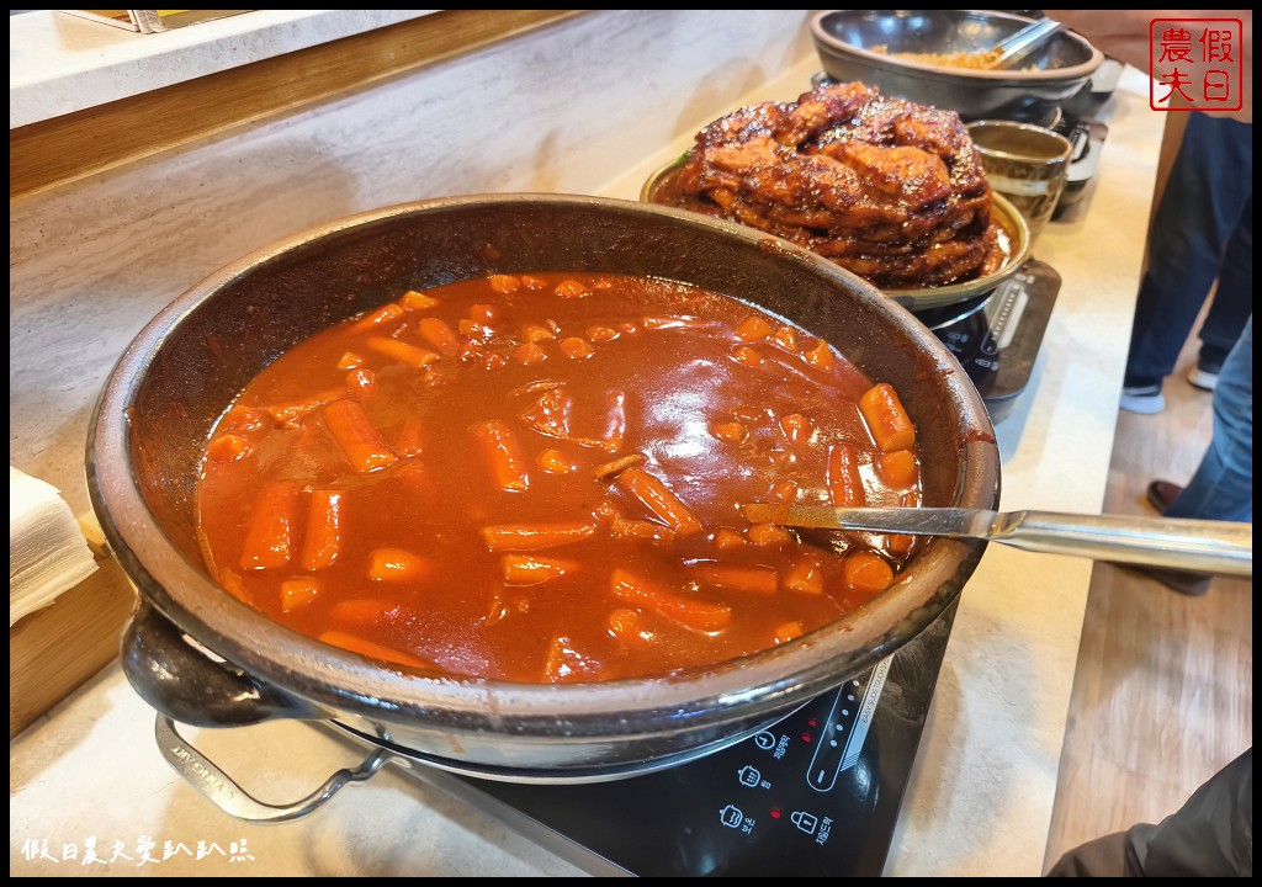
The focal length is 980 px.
In the real scene, the metal ladle at (x=1042, y=531) and the folded paper napkin at (x=42, y=545) are separated by 575 mm, point to point.
Of the metal ladle at (x=1042, y=531) and the folded paper napkin, the one nearer the lens is the metal ladle.
Comparing how far the brown shoe at (x=1176, y=579) and the black ceramic bowl at (x=952, y=85) are from the camera, the farther is the brown shoe.
Based on the photo, the length of the black ceramic bowl at (x=952, y=85) is estimated at 346 mm.
